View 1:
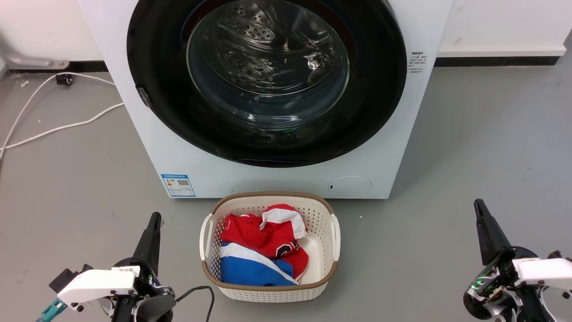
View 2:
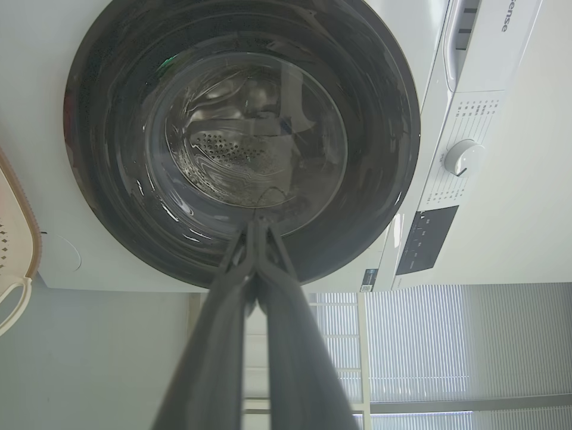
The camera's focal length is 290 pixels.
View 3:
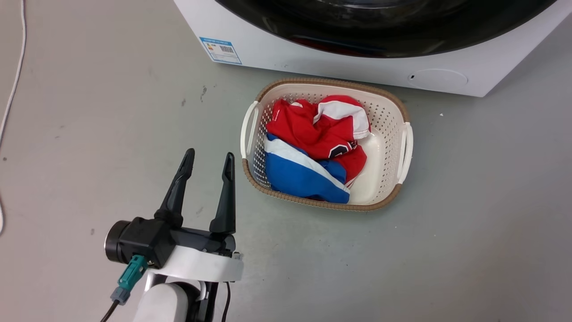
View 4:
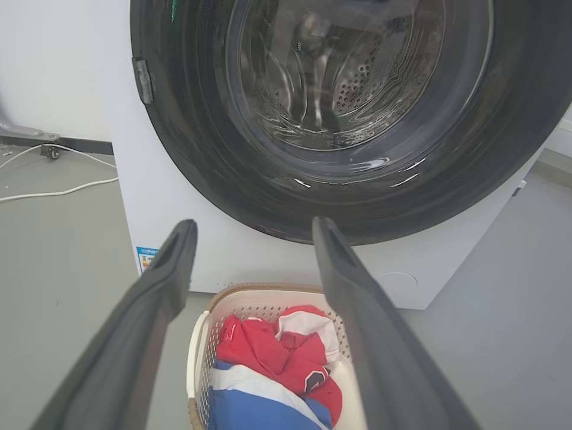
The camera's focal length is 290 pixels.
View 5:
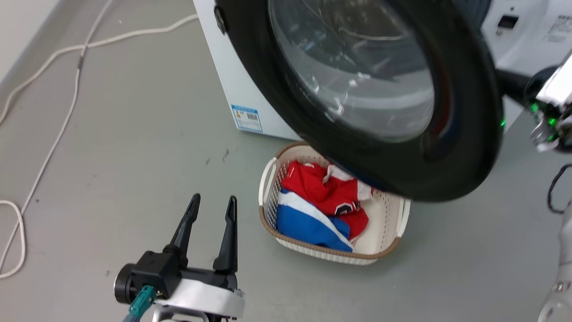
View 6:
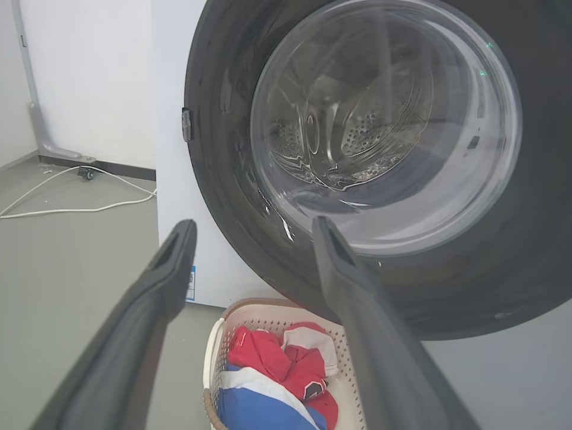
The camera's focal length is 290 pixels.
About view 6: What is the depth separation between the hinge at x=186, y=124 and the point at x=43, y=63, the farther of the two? 0.500 m
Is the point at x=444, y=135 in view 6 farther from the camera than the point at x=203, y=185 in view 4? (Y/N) Y
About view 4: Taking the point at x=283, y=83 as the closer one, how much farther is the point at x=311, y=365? 0.076 m
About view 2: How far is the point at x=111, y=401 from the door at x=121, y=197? 0.853 m
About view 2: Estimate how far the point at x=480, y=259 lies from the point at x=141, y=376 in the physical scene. 1.223 m
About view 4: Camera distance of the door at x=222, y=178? 0.397 m
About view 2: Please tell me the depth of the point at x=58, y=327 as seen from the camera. 0.675 m
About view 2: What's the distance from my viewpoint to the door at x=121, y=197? 0.436 m
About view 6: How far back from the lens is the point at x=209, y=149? 0.433 m
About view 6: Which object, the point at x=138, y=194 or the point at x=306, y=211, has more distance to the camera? the point at x=138, y=194
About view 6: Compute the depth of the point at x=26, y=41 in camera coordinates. 0.866 m
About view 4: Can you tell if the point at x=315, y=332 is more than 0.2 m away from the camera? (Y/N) Y
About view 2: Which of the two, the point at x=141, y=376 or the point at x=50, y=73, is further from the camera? the point at x=141, y=376
